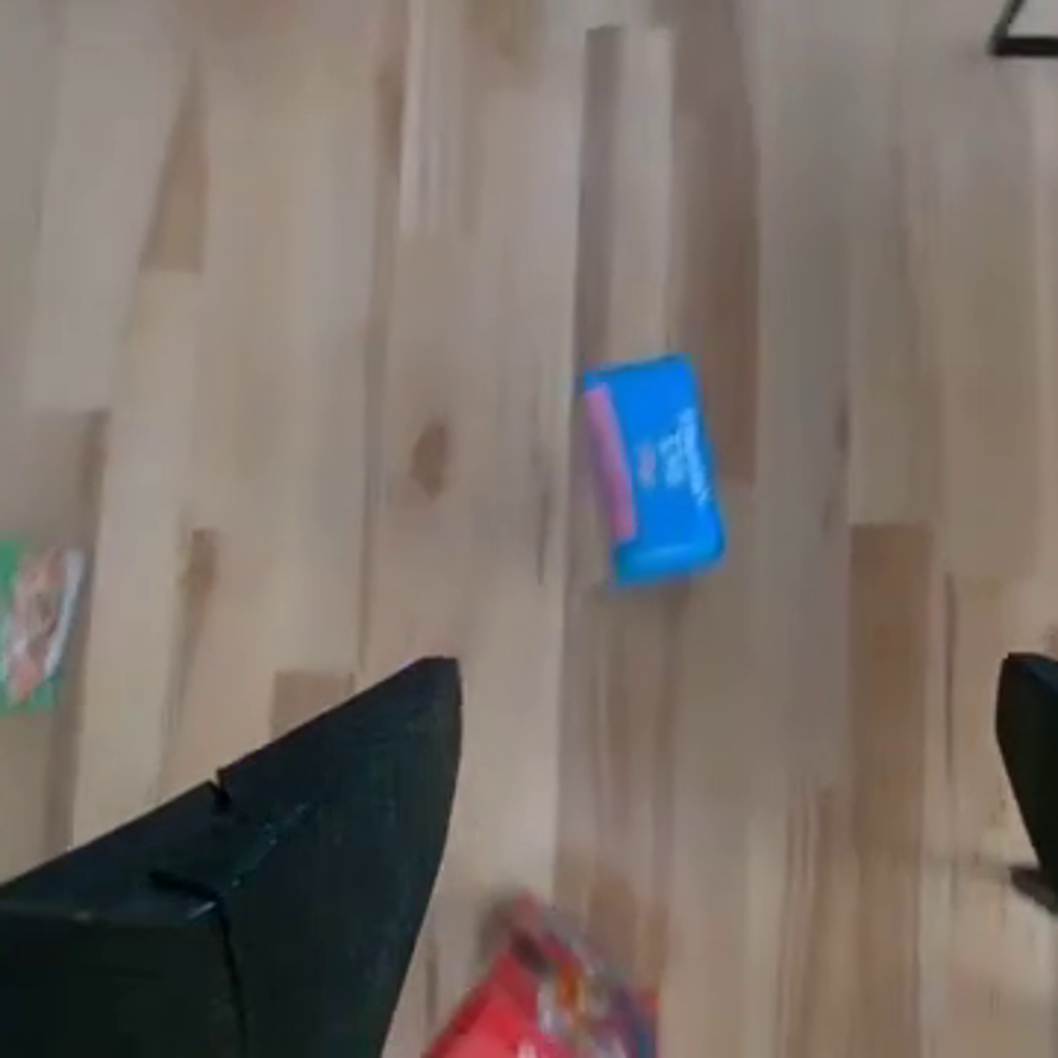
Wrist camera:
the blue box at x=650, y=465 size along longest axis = 7.6 centimetres
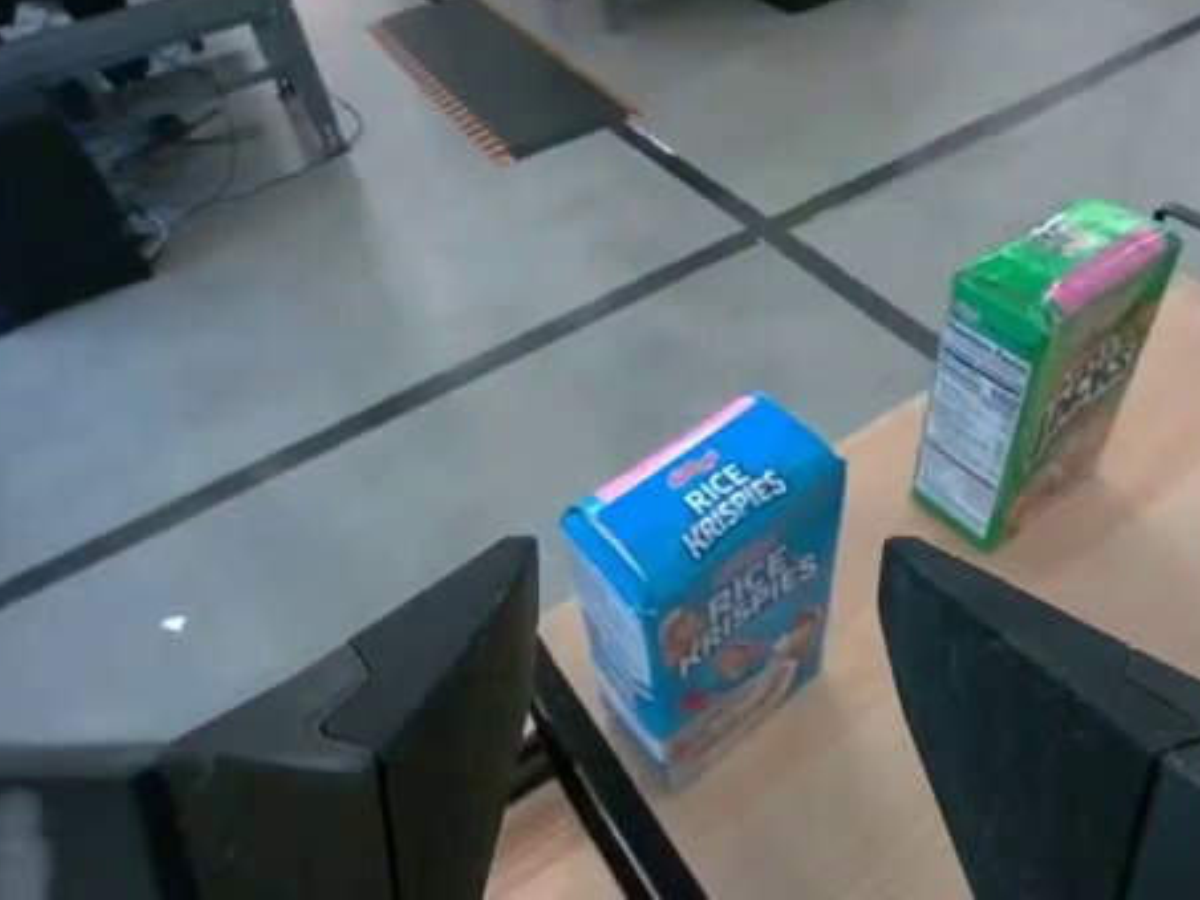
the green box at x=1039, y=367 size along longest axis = 13.7 centimetres
